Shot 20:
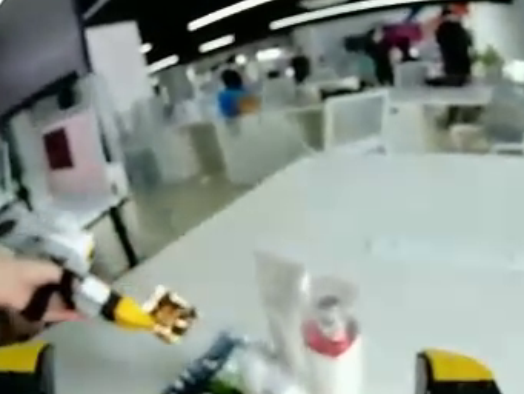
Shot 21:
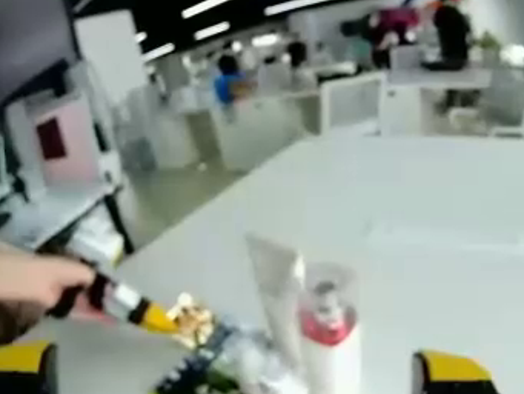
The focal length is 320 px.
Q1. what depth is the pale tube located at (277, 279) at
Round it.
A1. roughly 25 cm

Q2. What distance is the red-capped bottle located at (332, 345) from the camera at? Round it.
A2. roughly 22 cm

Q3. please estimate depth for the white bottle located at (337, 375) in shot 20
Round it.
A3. roughly 24 cm

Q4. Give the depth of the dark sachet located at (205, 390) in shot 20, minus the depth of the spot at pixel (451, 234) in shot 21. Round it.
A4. -15 cm

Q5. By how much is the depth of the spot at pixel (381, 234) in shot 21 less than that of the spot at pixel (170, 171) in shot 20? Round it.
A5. 343 cm

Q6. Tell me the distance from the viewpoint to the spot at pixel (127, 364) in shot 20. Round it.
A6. roughly 40 cm

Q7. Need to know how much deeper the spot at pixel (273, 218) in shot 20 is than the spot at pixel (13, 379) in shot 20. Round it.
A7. roughly 72 cm

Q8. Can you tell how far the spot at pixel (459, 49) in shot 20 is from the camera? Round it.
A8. roughly 332 cm

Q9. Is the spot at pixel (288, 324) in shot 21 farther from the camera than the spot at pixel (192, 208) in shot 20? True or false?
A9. false

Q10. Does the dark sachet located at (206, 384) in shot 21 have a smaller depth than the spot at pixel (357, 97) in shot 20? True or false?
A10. true

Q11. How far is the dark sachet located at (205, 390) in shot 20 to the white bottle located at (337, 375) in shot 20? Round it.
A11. roughly 18 cm

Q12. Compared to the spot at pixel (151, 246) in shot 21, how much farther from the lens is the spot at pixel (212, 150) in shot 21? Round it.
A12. roughly 312 cm

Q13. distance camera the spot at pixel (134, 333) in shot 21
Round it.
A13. roughly 44 cm

